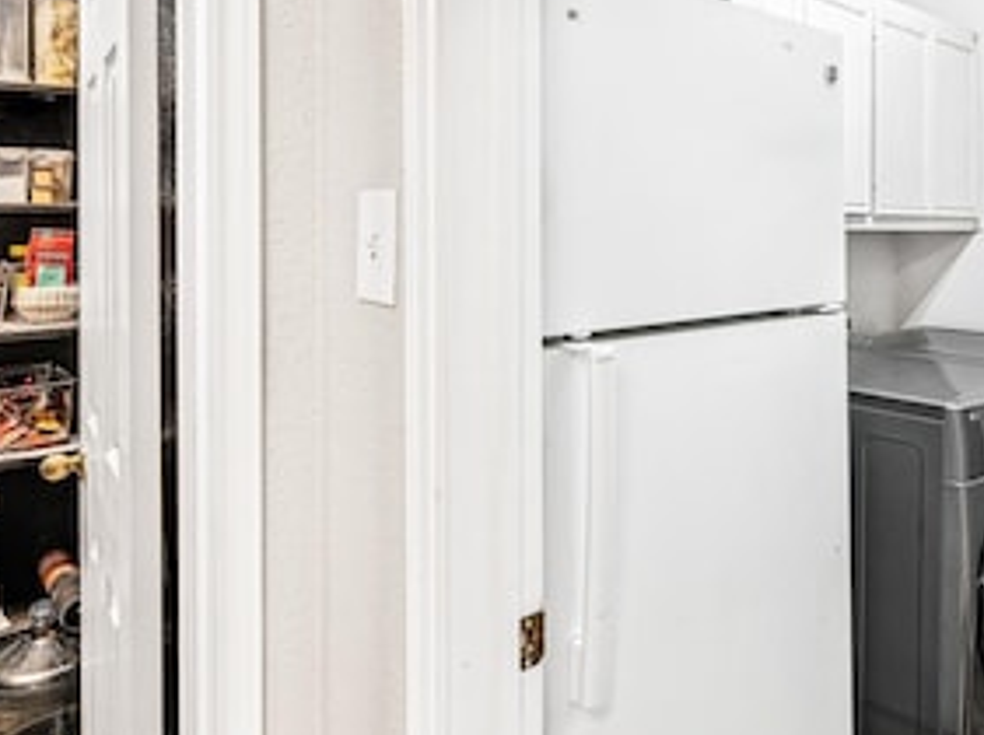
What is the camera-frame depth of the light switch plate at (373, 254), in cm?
94.5
